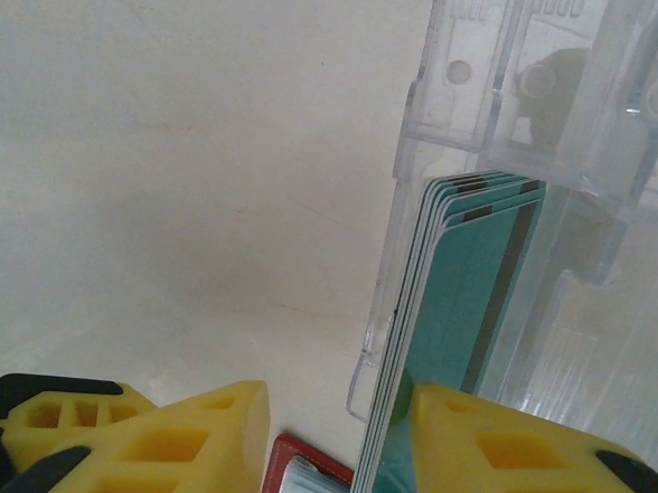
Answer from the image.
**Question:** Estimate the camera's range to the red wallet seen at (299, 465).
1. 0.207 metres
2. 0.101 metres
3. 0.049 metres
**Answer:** 1.

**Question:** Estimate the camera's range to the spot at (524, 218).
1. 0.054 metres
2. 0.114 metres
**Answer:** 2.

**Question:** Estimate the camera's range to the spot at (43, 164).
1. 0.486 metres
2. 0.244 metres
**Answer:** 2.

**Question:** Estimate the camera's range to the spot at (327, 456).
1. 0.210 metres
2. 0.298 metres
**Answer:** 1.

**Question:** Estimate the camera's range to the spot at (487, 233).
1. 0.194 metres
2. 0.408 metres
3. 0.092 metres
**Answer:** 3.

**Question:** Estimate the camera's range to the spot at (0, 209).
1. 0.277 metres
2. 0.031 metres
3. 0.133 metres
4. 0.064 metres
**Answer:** 1.

